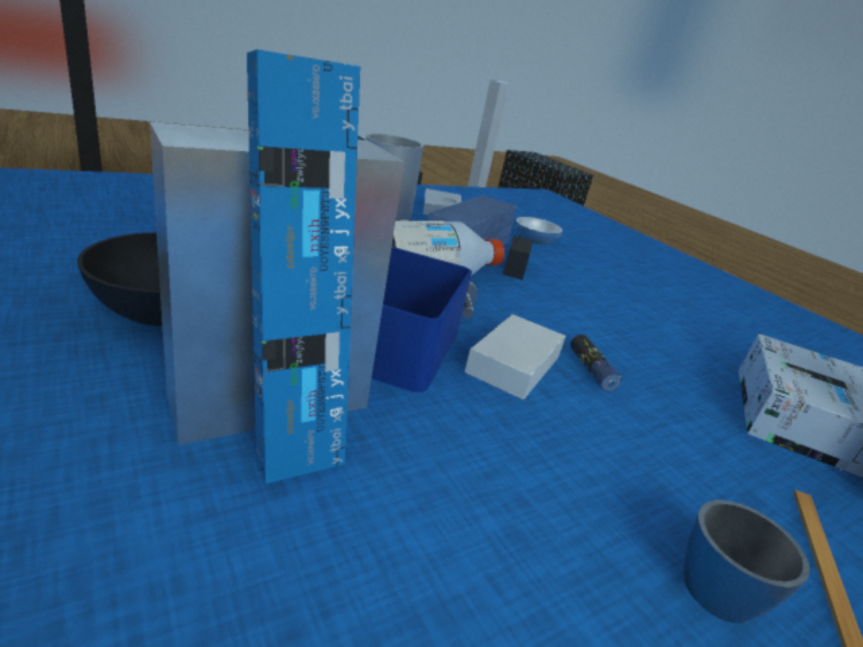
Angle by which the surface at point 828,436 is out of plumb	0°
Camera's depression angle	27°
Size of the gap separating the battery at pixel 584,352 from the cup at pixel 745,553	0.158 meters
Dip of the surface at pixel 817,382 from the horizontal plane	0°
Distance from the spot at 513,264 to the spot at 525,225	0.156 meters
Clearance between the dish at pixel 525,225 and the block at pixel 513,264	0.087 meters
